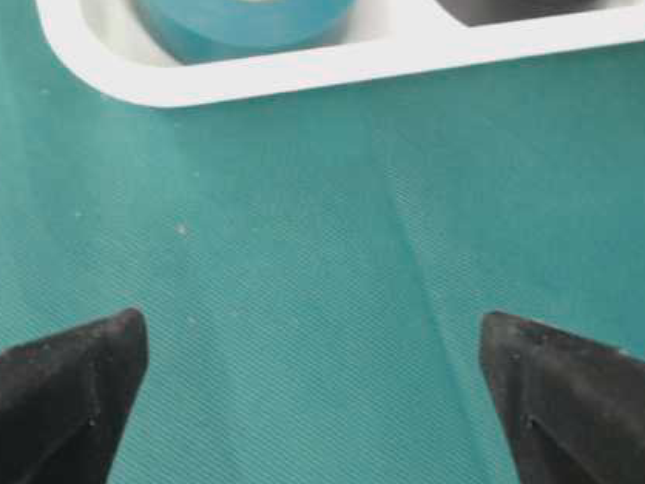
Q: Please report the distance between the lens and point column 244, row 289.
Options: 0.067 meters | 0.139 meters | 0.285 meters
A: 0.285 meters
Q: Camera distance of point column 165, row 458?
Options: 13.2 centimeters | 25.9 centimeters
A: 25.9 centimeters
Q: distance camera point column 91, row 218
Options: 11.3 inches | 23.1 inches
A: 11.3 inches
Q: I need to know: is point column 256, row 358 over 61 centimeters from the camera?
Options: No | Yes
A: No
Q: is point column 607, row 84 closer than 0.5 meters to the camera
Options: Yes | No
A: Yes
